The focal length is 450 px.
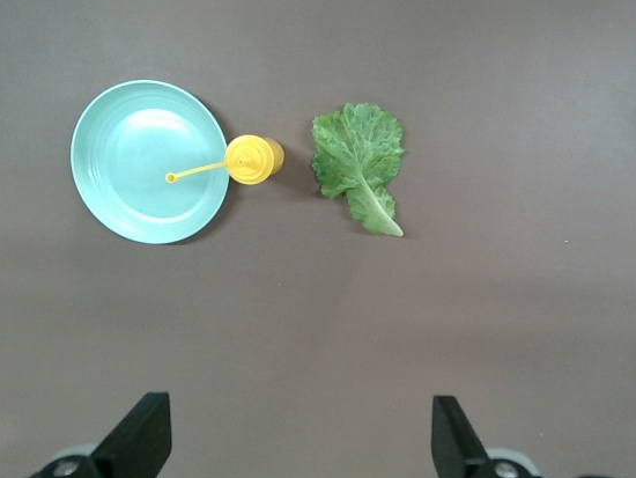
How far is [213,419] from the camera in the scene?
2.113 ft

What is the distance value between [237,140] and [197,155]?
0.16 metres

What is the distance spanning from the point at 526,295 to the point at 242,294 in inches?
14.95

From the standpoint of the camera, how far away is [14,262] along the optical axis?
2.033 ft

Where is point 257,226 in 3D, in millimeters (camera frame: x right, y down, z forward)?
(-79, -17, 589)

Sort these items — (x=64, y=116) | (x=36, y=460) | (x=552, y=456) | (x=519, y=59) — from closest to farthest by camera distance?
(x=519, y=59)
(x=64, y=116)
(x=552, y=456)
(x=36, y=460)

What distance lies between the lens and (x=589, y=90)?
0.53m

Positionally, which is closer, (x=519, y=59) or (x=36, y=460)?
(x=519, y=59)

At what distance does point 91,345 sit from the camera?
63.5cm

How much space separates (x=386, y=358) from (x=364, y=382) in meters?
0.05

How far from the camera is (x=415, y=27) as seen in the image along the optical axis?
1.746 ft

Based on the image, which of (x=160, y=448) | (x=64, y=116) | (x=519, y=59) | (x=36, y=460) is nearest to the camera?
(x=160, y=448)

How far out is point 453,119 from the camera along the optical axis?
54.9cm

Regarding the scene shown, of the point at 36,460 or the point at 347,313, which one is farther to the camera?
the point at 36,460

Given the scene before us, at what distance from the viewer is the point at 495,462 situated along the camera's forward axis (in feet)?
0.35

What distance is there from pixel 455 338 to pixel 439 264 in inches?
4.18

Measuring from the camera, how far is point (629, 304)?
57.5 centimetres

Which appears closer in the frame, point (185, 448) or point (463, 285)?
point (463, 285)

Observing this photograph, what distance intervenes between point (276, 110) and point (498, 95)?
274 mm

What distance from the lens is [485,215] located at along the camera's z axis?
0.57 meters

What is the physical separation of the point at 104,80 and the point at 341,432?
566mm

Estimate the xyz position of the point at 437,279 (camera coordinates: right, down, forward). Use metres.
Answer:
(0.158, 0.054, 0.586)

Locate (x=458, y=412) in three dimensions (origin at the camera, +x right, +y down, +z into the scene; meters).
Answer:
(0.042, 0.052, 0.132)
